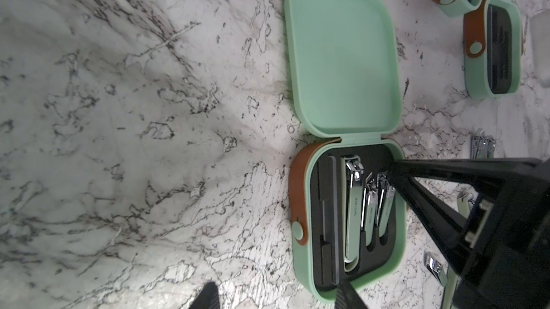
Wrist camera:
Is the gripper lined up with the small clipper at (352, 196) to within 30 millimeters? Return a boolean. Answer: false
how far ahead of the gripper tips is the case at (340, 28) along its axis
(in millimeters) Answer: 142 millimeters more.
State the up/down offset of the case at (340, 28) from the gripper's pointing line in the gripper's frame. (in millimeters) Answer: 89 millimeters up in the tool frame.
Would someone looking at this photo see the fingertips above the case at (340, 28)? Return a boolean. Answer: False.
